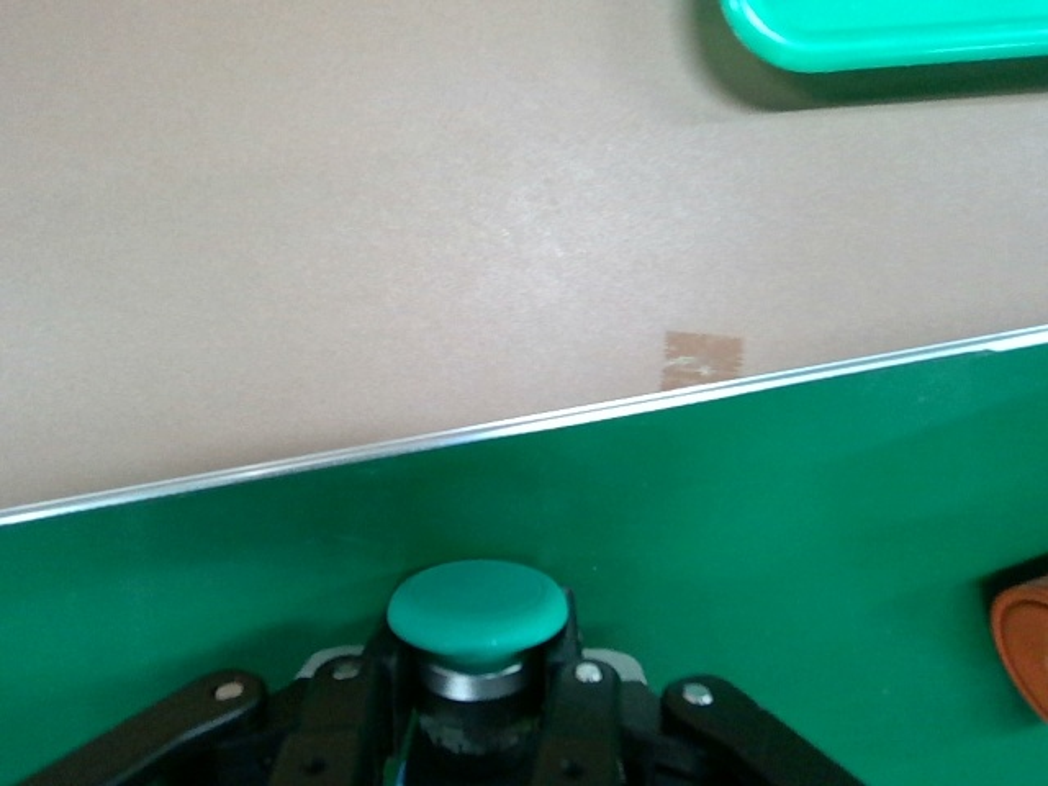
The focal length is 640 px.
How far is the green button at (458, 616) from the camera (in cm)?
14.1
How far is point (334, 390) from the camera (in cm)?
21.9
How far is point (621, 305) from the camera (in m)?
0.225
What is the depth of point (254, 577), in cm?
15.1
